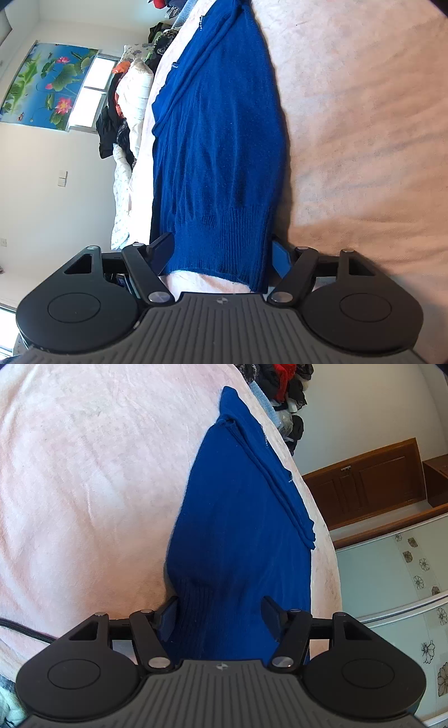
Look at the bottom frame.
Quick one: depth of the pink blanket at (84, 476)?
Options: 10.8 cm | 6.9 cm
10.8 cm

The surface at (341, 398) vs the surface at (156, 543): how much deeper into the scene is the first?
Options: 39.8 cm | 77.5 cm | 151.1 cm
151.1 cm

Depth to the surface at (307, 412), please.
Options: 93.8 cm | 193.2 cm
193.2 cm

Compared with the surface at (76, 553), is the surface at (183, 559) farther from the camera?
Options: No | Yes
Yes

In terms of depth, which comes first from the camera: the surface at (323, 609) or the surface at (236, 431)?
Options: the surface at (323, 609) | the surface at (236, 431)
the surface at (236, 431)

What is the true 3D distance from the pink blanket at (84, 476) to the surface at (76, 553)?
Options: 11.1 cm | 2.4 cm | 1.1 cm | 5.1 cm
5.1 cm

Please compute the straight-line distance between the surface at (323, 609) and the surface at (341, 398).
Options: 395.5 cm | 241.6 cm | 647.4 cm
241.6 cm

Estimate how far the surface at (236, 431) lies from the surface at (183, 559) in the physical scene.
Options: 54.8 cm | 38.9 cm | 27.6 cm
27.6 cm

